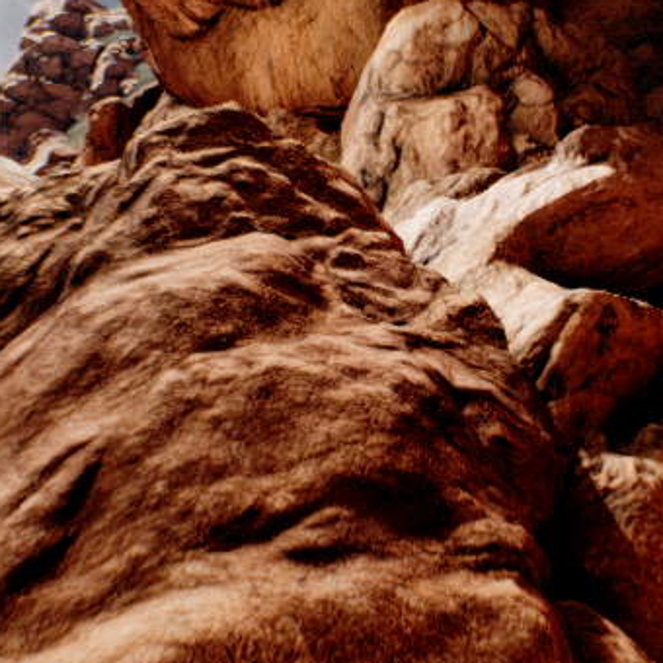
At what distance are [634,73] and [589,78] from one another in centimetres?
319

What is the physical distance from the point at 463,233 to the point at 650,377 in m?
5.33

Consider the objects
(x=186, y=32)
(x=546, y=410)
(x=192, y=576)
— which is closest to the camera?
(x=192, y=576)

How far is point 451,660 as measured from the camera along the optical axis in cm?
718

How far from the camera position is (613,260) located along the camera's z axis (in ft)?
41.8

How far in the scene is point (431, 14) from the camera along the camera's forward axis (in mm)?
23089

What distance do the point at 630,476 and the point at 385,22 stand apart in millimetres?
26460

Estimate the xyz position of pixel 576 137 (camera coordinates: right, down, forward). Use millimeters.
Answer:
(5630, -4467, 13242)

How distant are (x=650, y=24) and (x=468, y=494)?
110 feet

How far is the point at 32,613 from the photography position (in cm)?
819

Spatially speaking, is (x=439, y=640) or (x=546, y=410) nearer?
(x=439, y=640)

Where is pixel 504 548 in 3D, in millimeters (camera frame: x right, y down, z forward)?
(2245, 2725, 8086)

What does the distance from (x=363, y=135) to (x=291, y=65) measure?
9299 millimetres

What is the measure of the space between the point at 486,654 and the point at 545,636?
706mm

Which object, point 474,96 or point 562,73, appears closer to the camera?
point 474,96

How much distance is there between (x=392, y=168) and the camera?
23674 mm

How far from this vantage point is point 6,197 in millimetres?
15934

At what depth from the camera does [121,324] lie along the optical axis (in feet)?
35.6

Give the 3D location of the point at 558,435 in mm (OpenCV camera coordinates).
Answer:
(4082, 1826, 10912)

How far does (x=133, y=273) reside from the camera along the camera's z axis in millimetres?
12098

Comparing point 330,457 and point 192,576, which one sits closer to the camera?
point 192,576

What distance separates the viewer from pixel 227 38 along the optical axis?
30.3 metres

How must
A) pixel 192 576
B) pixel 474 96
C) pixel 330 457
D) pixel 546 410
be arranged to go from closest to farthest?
pixel 192 576 < pixel 330 457 < pixel 546 410 < pixel 474 96
